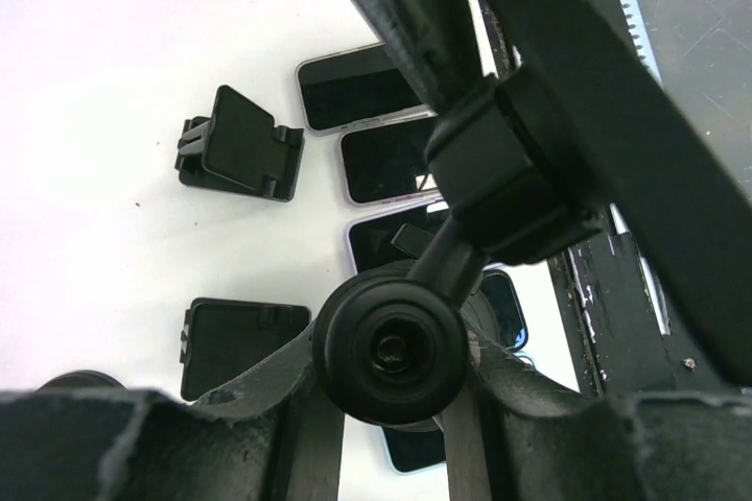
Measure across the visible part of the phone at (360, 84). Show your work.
Real size ≈ 7.6 cm
Edge pixels: (353, 49), (368, 123)
Size in pixels = √((368 - 353)² + (123 - 49)²) = 76 px
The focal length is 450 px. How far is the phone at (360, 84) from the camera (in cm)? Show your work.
Distance from the camera = focal length · real size / size in pixels = 450 · 7.6 / 76 = 45.0 cm
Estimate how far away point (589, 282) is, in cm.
41.3
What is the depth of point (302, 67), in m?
0.440
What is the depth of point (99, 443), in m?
0.032
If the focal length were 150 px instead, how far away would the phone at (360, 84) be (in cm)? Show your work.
Distance from the camera = focal length · real size / size in pixels = 150 · 7.6 / 76 = 15.0 cm
